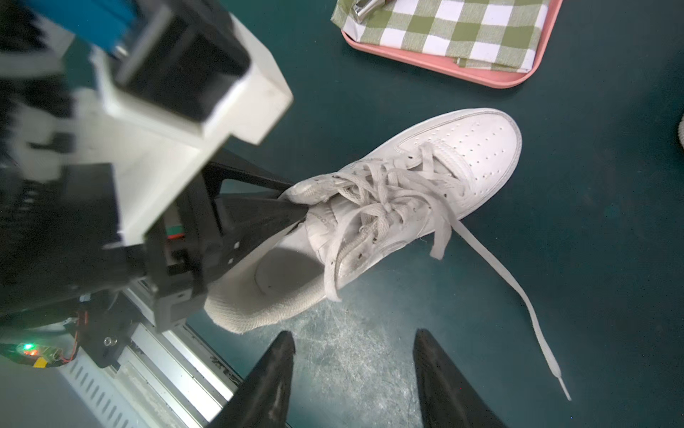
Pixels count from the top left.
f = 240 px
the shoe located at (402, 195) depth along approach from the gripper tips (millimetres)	104
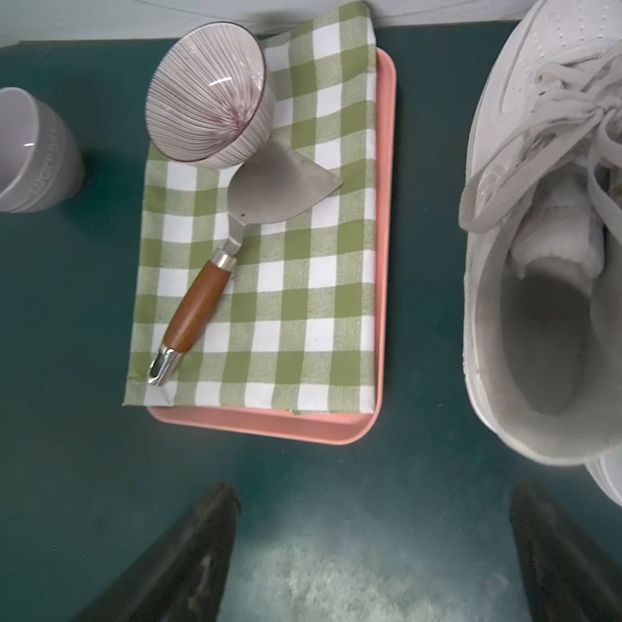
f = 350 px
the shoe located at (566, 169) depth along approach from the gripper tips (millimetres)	113
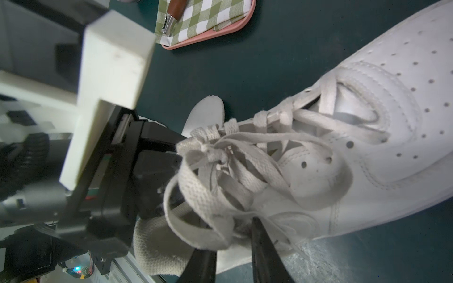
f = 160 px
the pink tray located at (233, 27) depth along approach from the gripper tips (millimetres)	229
